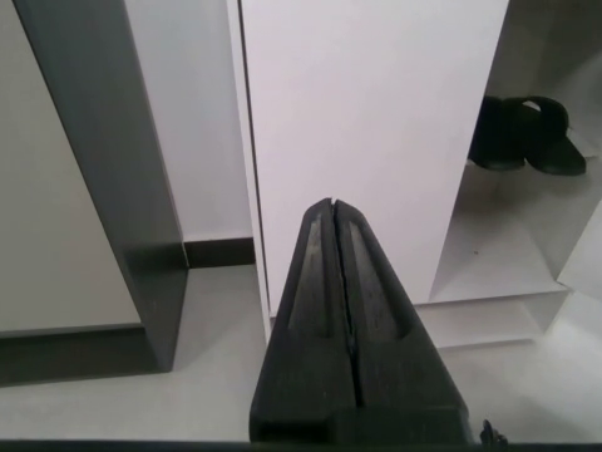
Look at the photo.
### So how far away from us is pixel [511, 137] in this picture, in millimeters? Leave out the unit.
576

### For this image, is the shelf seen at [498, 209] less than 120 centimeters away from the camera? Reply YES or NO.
YES

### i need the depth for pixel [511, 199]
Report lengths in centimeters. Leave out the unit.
80.0

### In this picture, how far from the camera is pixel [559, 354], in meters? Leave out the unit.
0.729

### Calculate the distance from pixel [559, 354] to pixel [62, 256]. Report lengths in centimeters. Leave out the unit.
80.4

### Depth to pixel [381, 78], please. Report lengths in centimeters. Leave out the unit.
40.3

